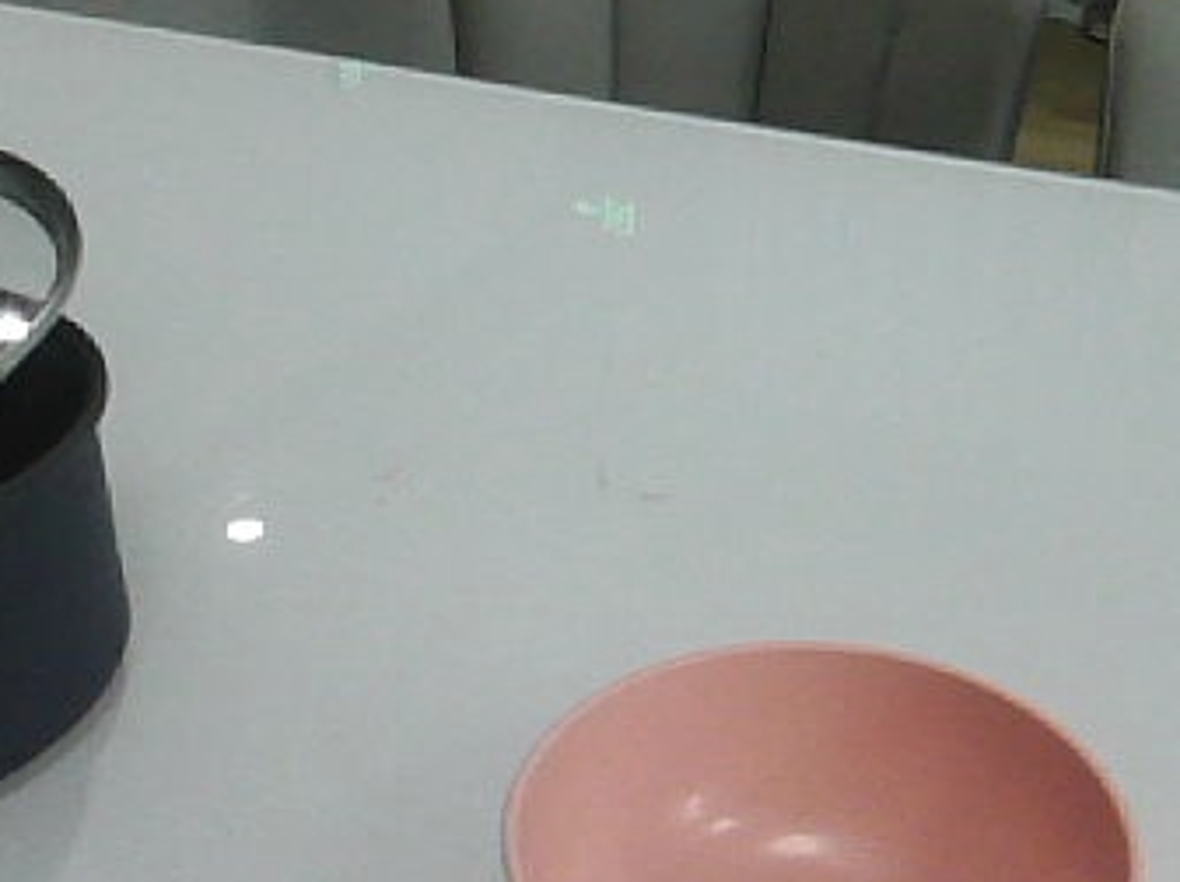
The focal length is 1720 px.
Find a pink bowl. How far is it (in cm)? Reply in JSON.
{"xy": [786, 796], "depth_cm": 41.4}
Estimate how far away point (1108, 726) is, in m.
0.498
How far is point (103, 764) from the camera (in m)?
0.465
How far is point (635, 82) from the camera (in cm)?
141.2
